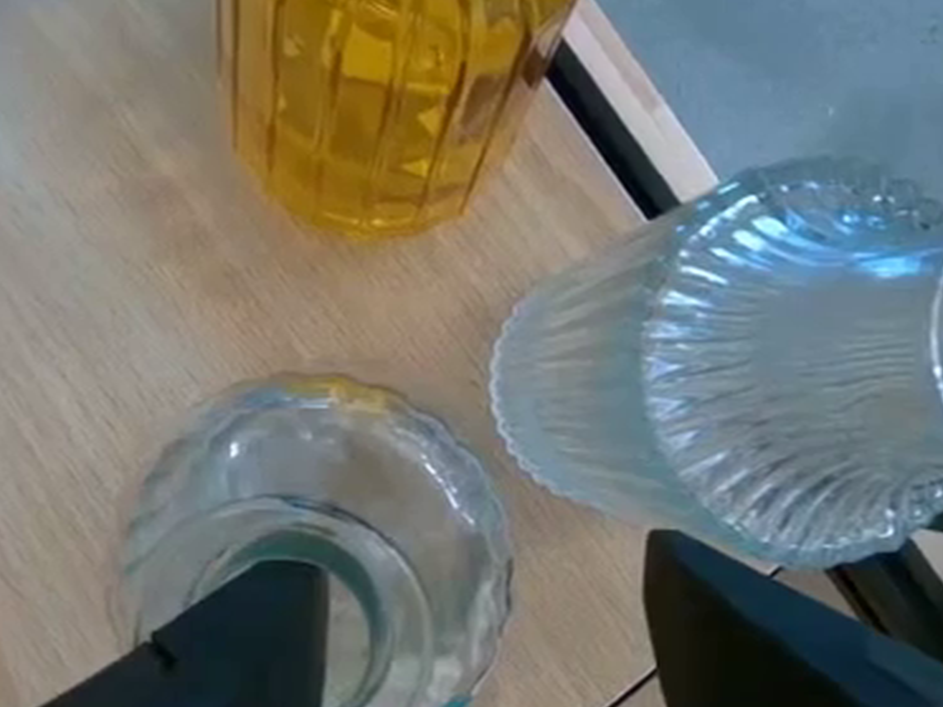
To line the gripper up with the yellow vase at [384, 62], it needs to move 1.4 centimetres left.
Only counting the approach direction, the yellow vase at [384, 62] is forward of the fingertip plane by 3.3 centimetres.
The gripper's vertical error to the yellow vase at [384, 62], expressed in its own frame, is 6.4 centimetres up.
